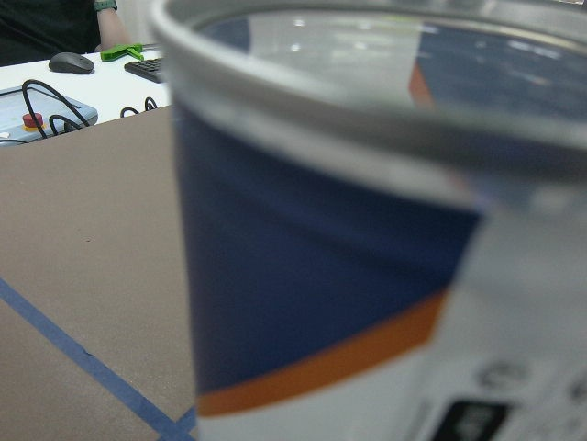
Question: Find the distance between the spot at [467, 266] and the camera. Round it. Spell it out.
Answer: Eleven centimetres

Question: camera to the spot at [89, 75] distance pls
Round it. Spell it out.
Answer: One hundred five centimetres

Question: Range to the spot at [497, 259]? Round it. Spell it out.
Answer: Eleven centimetres

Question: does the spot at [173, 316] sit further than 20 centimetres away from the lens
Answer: Yes

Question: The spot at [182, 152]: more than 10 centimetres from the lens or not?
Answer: Yes

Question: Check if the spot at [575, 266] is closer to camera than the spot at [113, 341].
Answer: Yes

